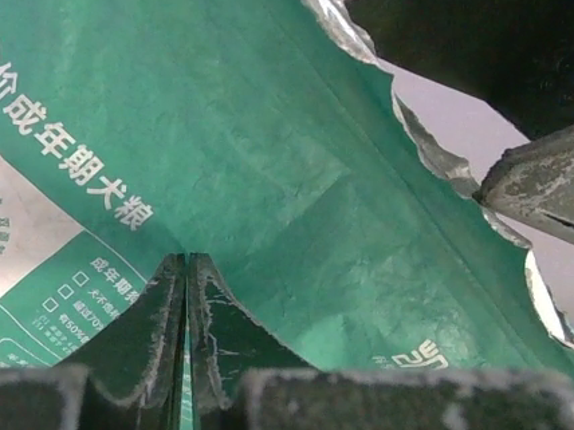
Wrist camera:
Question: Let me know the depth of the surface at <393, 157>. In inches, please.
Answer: Around 5 in

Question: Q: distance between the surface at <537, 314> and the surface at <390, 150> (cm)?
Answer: Around 6 cm

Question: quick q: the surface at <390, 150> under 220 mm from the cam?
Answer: Yes

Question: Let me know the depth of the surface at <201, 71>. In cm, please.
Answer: Around 13 cm

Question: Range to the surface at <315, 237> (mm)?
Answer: Around 144 mm

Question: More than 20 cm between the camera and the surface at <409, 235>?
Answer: No

